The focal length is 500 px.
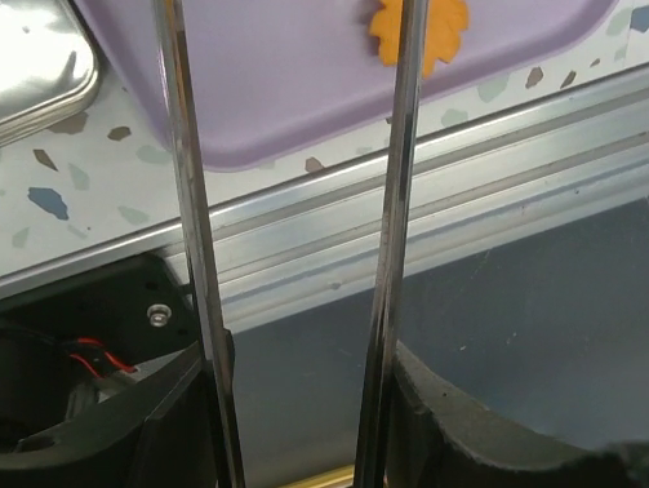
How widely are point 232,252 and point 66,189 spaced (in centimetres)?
8.8

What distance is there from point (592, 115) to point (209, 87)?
0.205m

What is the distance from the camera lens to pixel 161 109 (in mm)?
222

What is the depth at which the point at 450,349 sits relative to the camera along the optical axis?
1.220 ft

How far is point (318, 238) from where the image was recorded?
28.6 cm

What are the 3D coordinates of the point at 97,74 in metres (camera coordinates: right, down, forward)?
(-0.093, -0.069, 0.206)

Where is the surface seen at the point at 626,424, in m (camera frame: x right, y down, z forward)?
(0.319, 0.190, 0.518)

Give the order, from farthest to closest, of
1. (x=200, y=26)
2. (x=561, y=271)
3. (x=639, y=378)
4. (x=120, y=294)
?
(x=639, y=378), (x=561, y=271), (x=120, y=294), (x=200, y=26)

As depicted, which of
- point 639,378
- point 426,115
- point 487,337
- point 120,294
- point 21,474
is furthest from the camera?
point 639,378

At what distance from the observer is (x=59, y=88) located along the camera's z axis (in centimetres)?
21.1

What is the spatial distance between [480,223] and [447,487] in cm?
25.8

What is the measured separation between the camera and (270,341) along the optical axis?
32.8 cm

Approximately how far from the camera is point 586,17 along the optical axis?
233 mm

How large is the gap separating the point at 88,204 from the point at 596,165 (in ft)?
0.927

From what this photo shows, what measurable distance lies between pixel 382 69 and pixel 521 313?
0.218 m

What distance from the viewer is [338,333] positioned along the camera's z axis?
0.337 metres

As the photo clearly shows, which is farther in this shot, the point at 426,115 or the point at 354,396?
the point at 354,396

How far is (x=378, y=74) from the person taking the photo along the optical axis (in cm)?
23.3

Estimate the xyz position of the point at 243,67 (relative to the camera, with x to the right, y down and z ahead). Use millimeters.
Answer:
(-35, -76, 219)

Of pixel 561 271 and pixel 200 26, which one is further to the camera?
pixel 561 271

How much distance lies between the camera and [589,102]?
270mm

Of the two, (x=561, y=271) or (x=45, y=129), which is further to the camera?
(x=561, y=271)

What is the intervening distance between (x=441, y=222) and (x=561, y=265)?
4.16 inches
